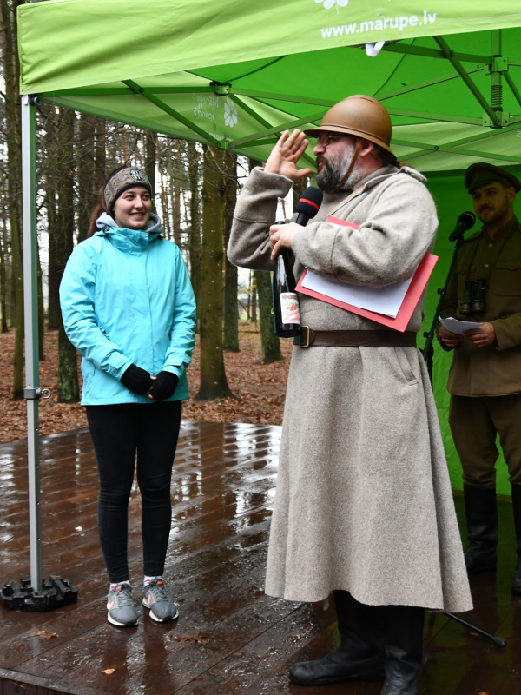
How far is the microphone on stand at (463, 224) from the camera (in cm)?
356.7
